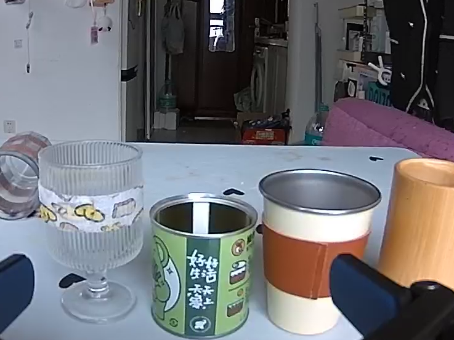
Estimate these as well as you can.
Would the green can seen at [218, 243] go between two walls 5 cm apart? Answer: no
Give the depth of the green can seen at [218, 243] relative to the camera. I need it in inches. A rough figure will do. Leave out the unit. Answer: 11
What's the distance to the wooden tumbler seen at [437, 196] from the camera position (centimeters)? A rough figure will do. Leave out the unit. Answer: 25
